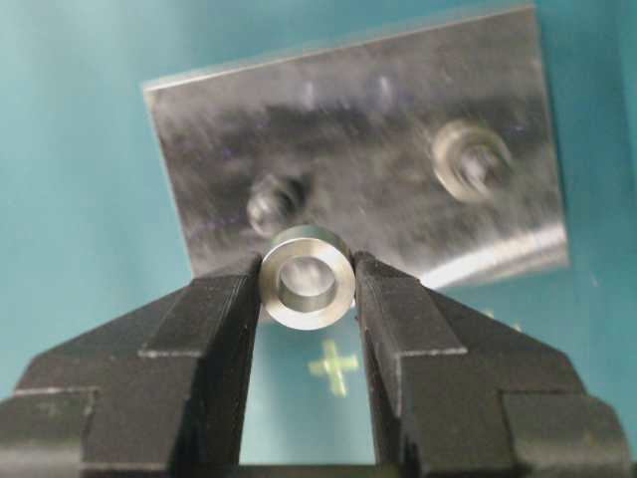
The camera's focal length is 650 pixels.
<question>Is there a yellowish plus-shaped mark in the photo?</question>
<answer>Yes, there is a yellowish plus-shaped mark.</answer>
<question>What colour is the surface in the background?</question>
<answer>Teal or blue-green</answer>
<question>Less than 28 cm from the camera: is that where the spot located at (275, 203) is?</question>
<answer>Yes.</answer>
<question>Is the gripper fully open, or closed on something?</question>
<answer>Closed on something</answer>
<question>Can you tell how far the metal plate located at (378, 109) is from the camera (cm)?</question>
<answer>24.2</answer>
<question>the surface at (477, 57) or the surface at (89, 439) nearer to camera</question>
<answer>surface at (89, 439)</answer>
